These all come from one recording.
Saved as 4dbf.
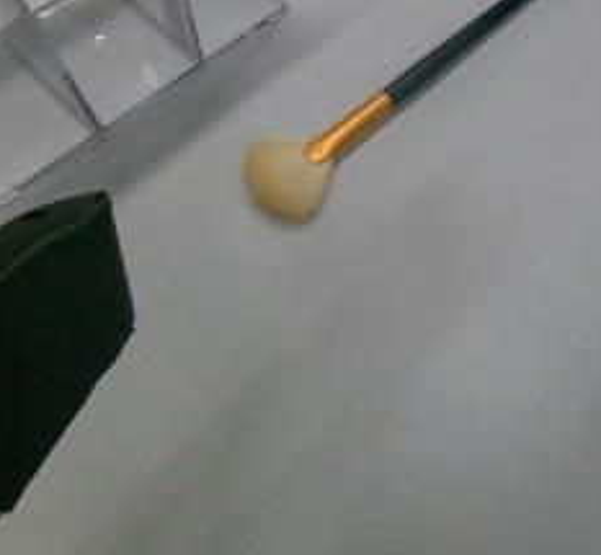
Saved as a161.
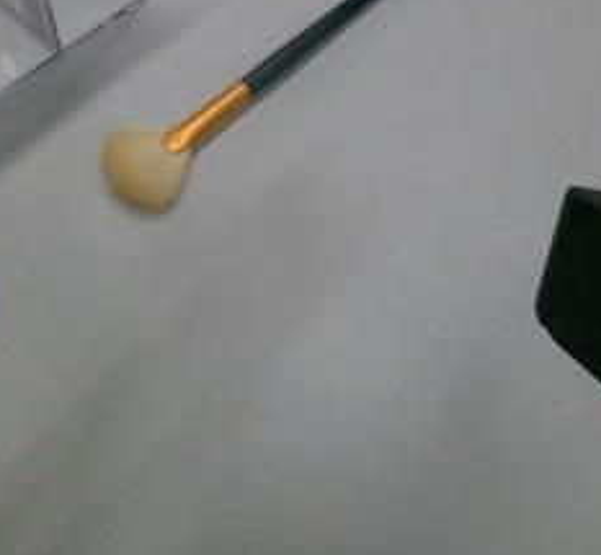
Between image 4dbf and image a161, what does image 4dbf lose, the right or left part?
Right

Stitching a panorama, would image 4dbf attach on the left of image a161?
Yes

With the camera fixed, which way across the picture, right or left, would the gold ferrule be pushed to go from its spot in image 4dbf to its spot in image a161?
Left

